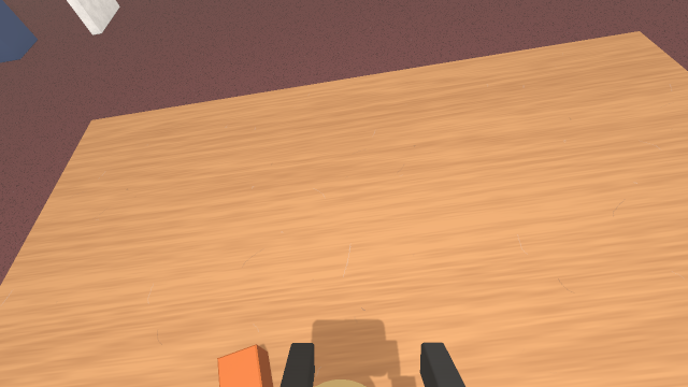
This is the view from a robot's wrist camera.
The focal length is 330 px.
> Which has the lower depth value, the surface at (380, 341) or the surface at (525, 201)? Answer in JSON.
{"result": "surface at (380, 341)"}
> The cube at (245, 368) — depth (mm)? No need to be exact. Answer in JSON.
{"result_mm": 261}
> What is the depth value of the surface at (301, 291) (mm)? No need to be exact. Answer in JSON.
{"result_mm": 325}
> What's the range from the camera to the surface at (189, 45) (mm)? No need to be exact. Answer in JSON.
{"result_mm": 2000}
> Range to the surface at (266, 213) (mm)? No need to be exact. Answer in JSON.
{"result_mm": 386}
> Which sits closer to the camera, the surface at (454, 17) or the surface at (108, 346), in this frame? Answer in JSON.
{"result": "surface at (108, 346)"}
